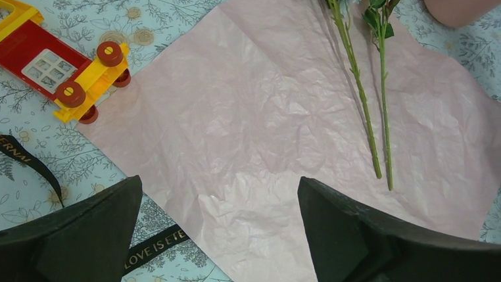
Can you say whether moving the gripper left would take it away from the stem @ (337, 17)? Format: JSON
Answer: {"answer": true}
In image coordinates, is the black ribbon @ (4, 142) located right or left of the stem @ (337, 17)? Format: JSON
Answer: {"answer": "left"}
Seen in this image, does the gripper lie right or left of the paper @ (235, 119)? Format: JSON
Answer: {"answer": "left"}
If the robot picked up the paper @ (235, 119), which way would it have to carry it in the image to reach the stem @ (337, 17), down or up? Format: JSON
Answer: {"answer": "up"}
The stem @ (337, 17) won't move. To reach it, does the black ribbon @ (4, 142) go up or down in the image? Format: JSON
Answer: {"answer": "up"}
